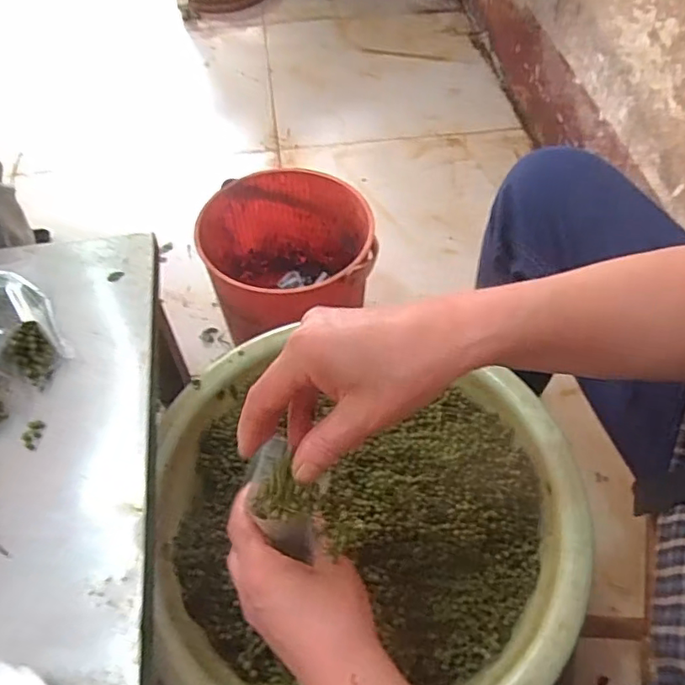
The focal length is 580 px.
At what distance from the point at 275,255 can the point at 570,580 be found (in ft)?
2.483

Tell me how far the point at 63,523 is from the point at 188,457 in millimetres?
150

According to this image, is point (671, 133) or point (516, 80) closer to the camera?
point (671, 133)

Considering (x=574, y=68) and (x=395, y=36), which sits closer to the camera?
(x=574, y=68)

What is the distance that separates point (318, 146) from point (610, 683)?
1.179 m

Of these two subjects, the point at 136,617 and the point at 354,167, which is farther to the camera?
the point at 354,167

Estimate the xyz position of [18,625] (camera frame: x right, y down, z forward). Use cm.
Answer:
(-20.3, 17.7, 36.1)

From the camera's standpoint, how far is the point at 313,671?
0.316 m

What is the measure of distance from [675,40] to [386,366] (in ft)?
2.954

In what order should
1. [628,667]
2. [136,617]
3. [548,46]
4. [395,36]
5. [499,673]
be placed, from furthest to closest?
[395,36]
[548,46]
[628,667]
[499,673]
[136,617]

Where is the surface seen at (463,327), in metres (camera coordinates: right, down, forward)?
(0.063, -0.008, 0.301)

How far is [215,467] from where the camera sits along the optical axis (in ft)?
1.845

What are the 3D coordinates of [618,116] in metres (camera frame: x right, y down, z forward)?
(0.504, -0.412, 1.051)

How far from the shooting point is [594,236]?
21.36 inches

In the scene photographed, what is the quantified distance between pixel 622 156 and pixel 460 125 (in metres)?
0.498

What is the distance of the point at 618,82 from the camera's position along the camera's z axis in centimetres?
103.5

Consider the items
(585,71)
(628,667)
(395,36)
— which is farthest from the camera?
(395,36)

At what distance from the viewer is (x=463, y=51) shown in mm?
1674

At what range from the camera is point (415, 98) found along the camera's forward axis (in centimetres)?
151.7

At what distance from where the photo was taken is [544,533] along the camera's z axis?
1.672 feet

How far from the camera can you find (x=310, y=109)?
4.809ft

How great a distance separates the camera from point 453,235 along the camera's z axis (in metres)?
1.216

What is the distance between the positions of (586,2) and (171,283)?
3.168 feet
